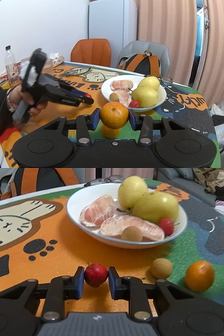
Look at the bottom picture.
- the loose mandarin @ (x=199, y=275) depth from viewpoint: 141 mm
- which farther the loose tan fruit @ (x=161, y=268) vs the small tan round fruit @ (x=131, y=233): the small tan round fruit
